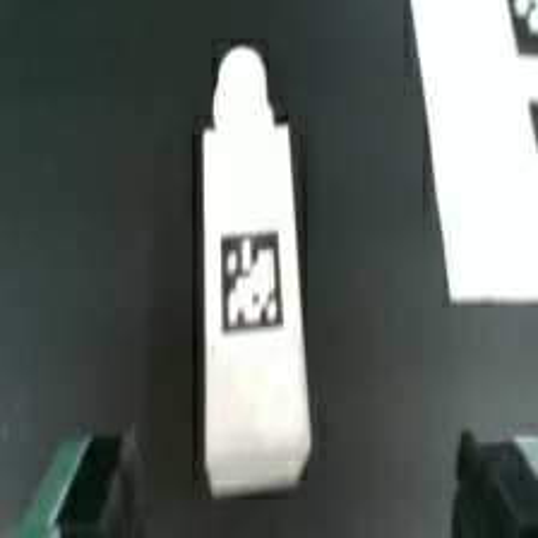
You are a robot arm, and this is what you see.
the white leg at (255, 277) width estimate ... 1.2 in
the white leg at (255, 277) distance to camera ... 4.9 in
